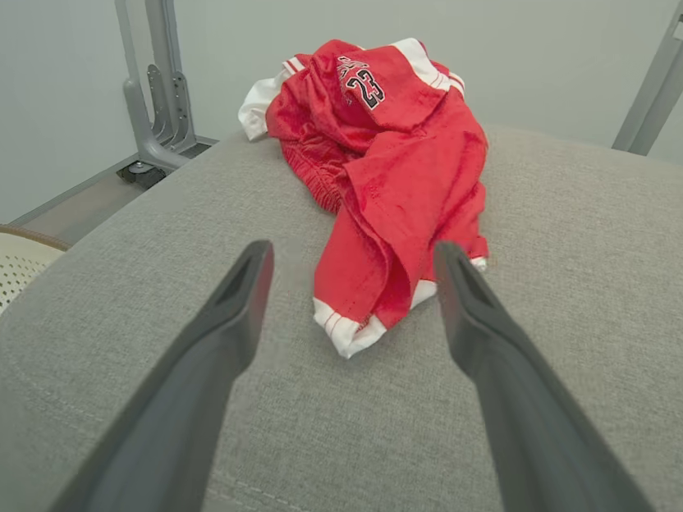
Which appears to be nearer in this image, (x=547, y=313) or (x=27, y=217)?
(x=547, y=313)

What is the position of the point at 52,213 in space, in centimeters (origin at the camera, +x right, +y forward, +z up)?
(-60.2, 81.8, 8.8)

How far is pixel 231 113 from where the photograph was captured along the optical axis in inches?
38.12

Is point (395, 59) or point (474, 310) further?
point (395, 59)

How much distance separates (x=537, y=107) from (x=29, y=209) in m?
0.958

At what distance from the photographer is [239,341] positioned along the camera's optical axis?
0.267ft

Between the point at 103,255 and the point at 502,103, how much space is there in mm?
746

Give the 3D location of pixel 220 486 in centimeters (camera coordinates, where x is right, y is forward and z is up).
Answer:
(-5.5, 18.6, -10.5)

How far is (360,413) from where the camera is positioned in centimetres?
20.5

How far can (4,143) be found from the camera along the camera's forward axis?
0.622m

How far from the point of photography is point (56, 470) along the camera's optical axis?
201mm

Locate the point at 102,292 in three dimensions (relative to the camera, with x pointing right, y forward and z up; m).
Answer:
(-0.151, 0.252, -0.023)

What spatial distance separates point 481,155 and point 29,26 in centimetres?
73.2

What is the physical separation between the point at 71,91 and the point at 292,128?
1.972ft

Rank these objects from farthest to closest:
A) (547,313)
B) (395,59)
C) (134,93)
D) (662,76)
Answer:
(134,93), (662,76), (395,59), (547,313)

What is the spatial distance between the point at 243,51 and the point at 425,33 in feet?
1.319

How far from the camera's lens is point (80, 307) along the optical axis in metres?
0.246

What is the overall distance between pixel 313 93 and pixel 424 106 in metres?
0.102

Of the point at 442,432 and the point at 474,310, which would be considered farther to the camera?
the point at 442,432

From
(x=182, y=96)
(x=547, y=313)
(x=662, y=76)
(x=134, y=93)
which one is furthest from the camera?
(x=182, y=96)

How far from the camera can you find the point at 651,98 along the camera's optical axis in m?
0.685

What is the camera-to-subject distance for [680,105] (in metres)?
0.678

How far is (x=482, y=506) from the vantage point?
7.19 inches
